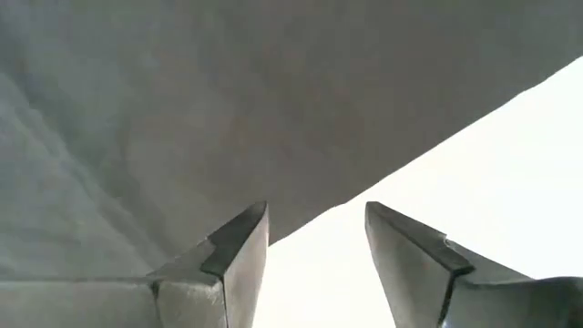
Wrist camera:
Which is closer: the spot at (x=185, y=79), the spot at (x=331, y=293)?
The spot at (x=185, y=79)
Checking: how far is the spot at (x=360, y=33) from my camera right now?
0.149m
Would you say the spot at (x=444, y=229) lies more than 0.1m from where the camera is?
Yes
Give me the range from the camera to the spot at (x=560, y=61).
0.152m
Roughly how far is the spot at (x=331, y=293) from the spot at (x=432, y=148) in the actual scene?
0.112m
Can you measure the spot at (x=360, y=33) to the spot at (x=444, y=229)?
0.126m
